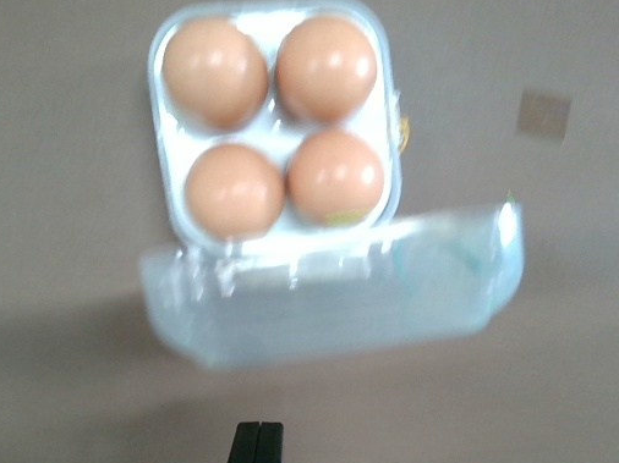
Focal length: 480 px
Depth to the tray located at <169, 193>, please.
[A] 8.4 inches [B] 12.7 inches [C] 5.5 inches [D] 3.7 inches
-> A
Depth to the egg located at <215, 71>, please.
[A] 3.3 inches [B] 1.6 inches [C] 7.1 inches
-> C
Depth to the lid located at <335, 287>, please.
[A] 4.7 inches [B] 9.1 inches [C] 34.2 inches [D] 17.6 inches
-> B
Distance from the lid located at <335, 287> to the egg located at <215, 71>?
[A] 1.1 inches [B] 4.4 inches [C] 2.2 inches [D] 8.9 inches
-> B
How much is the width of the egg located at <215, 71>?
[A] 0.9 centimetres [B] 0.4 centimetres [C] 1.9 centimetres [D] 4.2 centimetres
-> D
